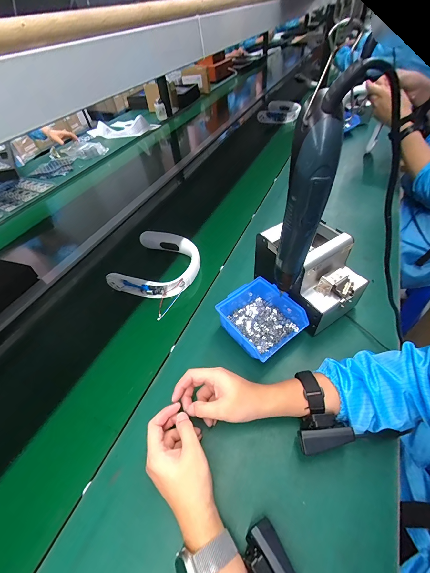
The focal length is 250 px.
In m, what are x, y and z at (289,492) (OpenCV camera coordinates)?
(0.101, 0.280, 0.341)

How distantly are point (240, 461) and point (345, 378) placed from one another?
194mm

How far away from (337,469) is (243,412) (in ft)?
0.505

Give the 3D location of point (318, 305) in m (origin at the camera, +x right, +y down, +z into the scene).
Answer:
(0.198, 0.036, 0.481)

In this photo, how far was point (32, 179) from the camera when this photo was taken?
1.163 metres

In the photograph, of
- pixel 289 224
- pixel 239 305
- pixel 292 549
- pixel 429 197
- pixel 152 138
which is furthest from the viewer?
pixel 152 138

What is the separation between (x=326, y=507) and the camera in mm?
329

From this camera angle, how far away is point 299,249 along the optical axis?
0.267 m

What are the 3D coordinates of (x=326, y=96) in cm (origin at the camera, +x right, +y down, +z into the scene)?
(7.7, -13.2, 17.4)

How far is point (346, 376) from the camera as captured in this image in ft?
1.184

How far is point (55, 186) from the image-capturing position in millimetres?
1108

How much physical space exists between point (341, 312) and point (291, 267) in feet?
0.814

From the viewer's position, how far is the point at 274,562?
0.874ft

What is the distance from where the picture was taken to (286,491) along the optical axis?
0.342 meters

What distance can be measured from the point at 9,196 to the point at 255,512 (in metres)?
1.387

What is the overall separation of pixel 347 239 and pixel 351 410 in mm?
278

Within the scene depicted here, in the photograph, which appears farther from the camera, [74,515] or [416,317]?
[416,317]

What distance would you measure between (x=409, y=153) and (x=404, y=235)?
0.252 metres

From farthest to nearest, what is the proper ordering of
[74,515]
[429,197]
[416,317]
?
[416,317] → [429,197] → [74,515]

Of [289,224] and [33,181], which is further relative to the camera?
[33,181]

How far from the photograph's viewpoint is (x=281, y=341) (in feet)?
1.524

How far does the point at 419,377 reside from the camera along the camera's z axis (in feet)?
1.106

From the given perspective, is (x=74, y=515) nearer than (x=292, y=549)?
No
